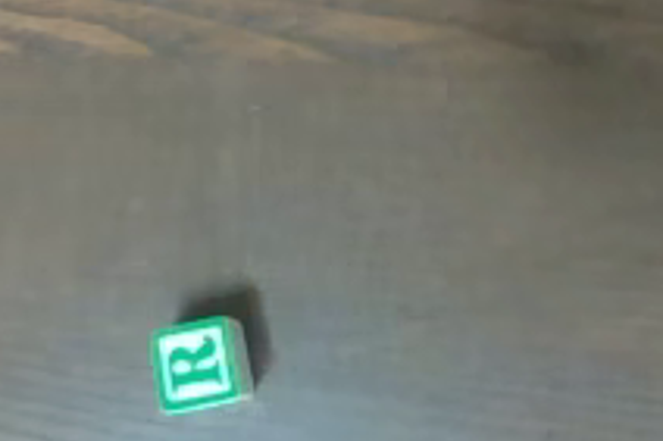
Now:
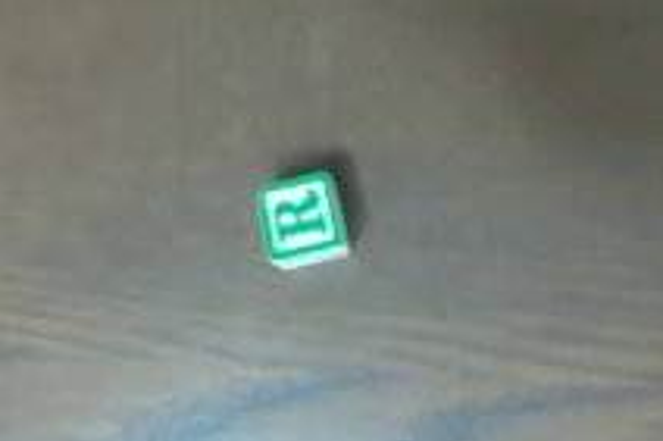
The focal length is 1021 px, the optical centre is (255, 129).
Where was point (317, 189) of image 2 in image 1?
[214, 335]
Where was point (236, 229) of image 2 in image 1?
[134, 365]
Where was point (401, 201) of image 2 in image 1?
[309, 341]
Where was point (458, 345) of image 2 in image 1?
out of view
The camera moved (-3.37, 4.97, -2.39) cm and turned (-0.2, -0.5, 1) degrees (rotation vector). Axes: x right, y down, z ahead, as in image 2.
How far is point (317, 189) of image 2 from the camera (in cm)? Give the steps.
In image 1: (214, 335)
Lens distortion: small
With the camera's turn undone = (214, 335) rotated by (0.2, 0.5, -1) degrees = (227, 332)
Shift in y = 332 - 189 = 143 px
Pixels from centre = 332 - 129 = 203 px
Depth = (focal length * move down - pixels from centre * move ahead) / shift = (1021 * 4.97 - 203 * (-2.39)) / 143 = (5074.37 - (-485.17)) / 143 = 5559.54 / 143 = 38.9 cm
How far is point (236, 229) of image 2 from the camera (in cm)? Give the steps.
In image 1: (134, 365)
Lens distortion: small
With the camera's turn undone = (134, 365) rotated by (0.2, 0.5, -1) degrees = (147, 363)
Shift in y = 363 - 229 = 134 px
Pixels from centre = 363 - 129 = 234 px
Depth = (focal length * move down - pixels from centre * move ahead) / shift = (1021 * 4.97 - 234 * (-2.39)) / 134 = (5074.37 - (-559.26)) / 134 = 5633.63 / 134 = 42.0 cm
